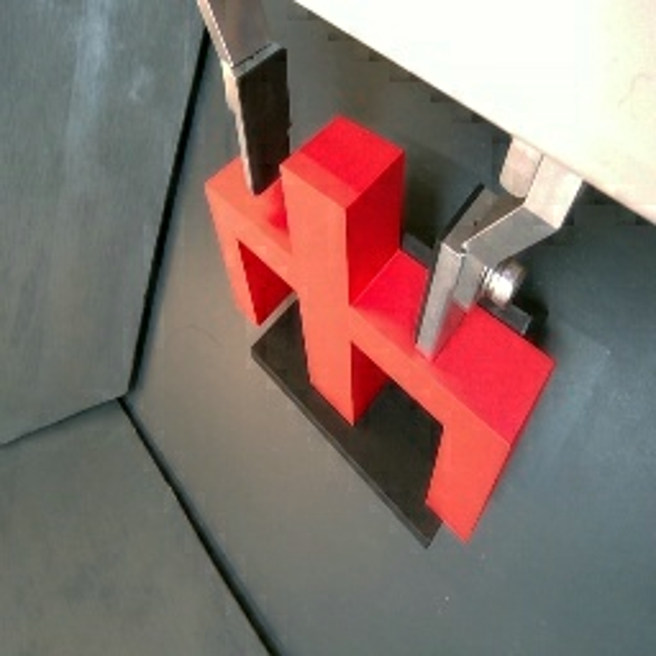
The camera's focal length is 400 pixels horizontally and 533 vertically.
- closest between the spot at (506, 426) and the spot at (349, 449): The spot at (506, 426)
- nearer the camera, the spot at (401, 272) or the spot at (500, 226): The spot at (500, 226)
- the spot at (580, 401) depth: 17 cm
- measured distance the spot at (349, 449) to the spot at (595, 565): 11 cm
